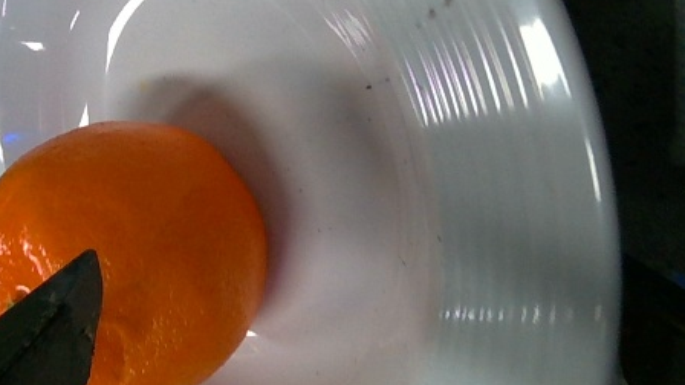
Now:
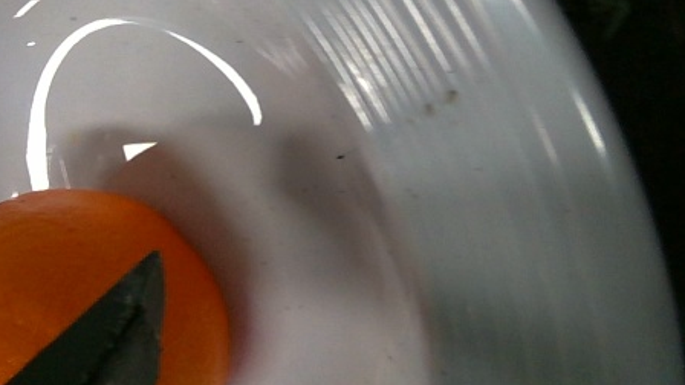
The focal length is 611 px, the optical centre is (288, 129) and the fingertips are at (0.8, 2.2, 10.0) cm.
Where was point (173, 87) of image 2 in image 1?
[232, 34]
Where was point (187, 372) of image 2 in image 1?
[231, 268]
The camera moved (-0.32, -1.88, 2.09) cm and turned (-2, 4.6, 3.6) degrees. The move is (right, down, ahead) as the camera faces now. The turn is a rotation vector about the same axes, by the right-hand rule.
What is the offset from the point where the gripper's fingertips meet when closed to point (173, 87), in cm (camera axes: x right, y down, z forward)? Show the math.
Same point in image 1: (232, 34)
Lens distortion: small
With the camera's turn undone = (232, 34) rotated by (2, -4.6, -3.6) degrees = (175, 16)
Parallax in y = 16 − 87 = -71 px
Pixels from centre = 16 − 129 = -113 px
Depth = (focal length × move down − pixels from centre × move ahead) ÷ parallax = (611 × (-1.88) − (-113) × 2.09) ÷ (-71) = (-1148.68 − (-236.17)) ÷ (-71) = -912.51 ÷ (-71) = 12.9 cm
Right of the camera = (x − centre x) × depth ÷ focal length = (173 − 288) × 12.9 ÷ 611 = -2.4 cm
Down from the camera = (y − centre y) × depth ÷ focal length = (87 − 129) × 12.9 ÷ 611 = -0.9 cm
From the fingertips = (right, down, depth) − fingertips = (-2.4, -0.9, 12.9) − (0.8, 2.2, 10.0) = (-3.2, -3.1, 2.9) cm
Between the fingers? no
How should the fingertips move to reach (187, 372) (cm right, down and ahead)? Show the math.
Same point in image 1: (231, 268)
Lens distortion: small
With the camera's turn undone = (231, 268) rotated by (2, -4.6, -3.6) degrees = (190, 252)
Parallax in y = 252 − 372 = -120 px
Pixels from centre = 252 − 129 = 123 px
Depth = (focal length × move down − pixels from centre × move ahead) ÷ parallax = (611 × (-1.88) − 123 × 2.09) ÷ (-120) = (-1148.68 − 257.07) ÷ (-120) = -1405.75 ÷ (-120) = 11.7 cm
Right of the camera = (x − centre x) × depth ÷ focal length = (187 − 288) × 11.7 ÷ 611 = -1.9 cm
Down from the camera = (y − centre y) × depth ÷ focal length = (372 − 129) × 11.7 ÷ 611 = 4.7 cm
From the fingertips = (right, down, depth) − fingertips = (-1.9, 4.7, 11.7) − (0.8, 2.2, 10.0) = (-2.7, 2.5, 1.7) cm
Between the fingers? no
